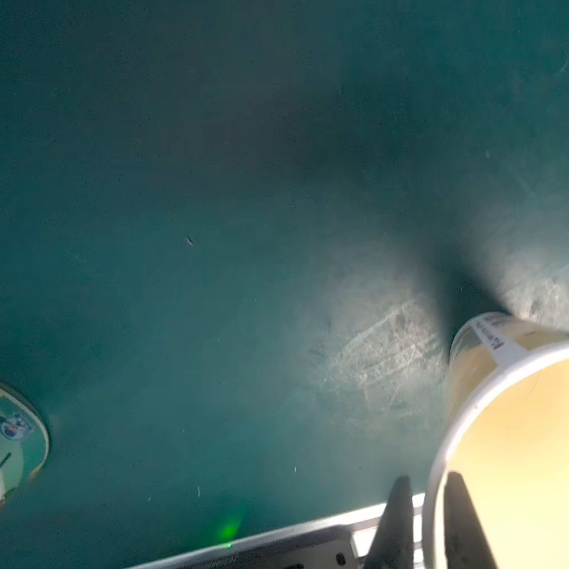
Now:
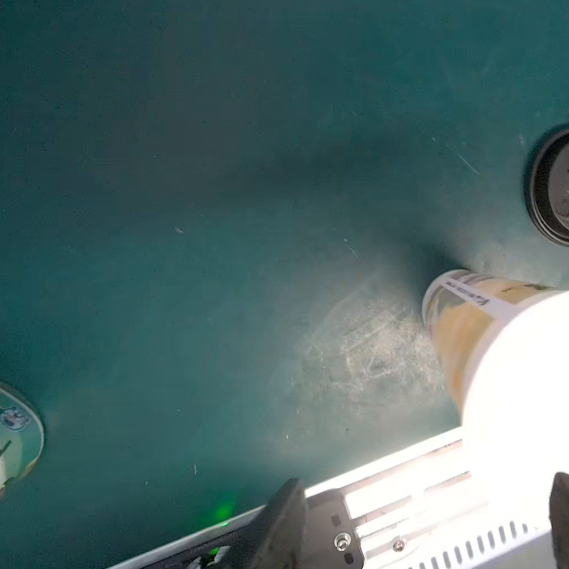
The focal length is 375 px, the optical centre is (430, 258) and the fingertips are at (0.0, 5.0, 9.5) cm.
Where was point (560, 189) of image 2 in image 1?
out of view
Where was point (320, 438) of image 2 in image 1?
[330, 473]
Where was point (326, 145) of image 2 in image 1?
[358, 149]
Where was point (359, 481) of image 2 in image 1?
[369, 520]
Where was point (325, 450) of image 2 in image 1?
[335, 486]
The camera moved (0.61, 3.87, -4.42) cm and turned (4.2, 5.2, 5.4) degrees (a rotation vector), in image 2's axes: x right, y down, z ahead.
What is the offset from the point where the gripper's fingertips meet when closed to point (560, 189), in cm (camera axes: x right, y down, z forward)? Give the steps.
Match in image 1: out of view, so can't triangulate
Depth ≈ 29.6 cm
Right of the camera ≈ 10.3 cm
Down from the camera ≈ -5.1 cm
From the fingertips = (right, down, depth) − fingertips = (10.3, -5.1, 29.6) − (0.0, 5.0, 9.5) = (10.3, -10.1, 20.1) cm
Between the fingers? no
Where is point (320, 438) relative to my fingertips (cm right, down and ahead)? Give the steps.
Match in image 1: (330, 473)
Lens distortion: small
With the camera's turn undone = (330, 473) rotated by (-4.2, -5.2, -5.4) degrees = (311, 529)
Disparity in y = 529 − 438 = 91 px
Pixels from centre = 529 − 258 = 271 px
Depth = (focal length × move down − pixels from centre × move ahead) / disparity = (375 × 3.87 − 271 × (-4.42)) / 91 = (1451.25 − (-1197.82)) / 91 = 2649.07 / 91 = 29.1 cm
Right of the camera ≈ -8.5 cm
Down from the camera ≈ 13.0 cm
From the fingertips = (right, down, depth) − fingertips = (-8.5, 13.0, 29.1) − (0.0, 5.0, 9.5) = (-8.5, 8.0, 19.6) cm
Between the fingers? no
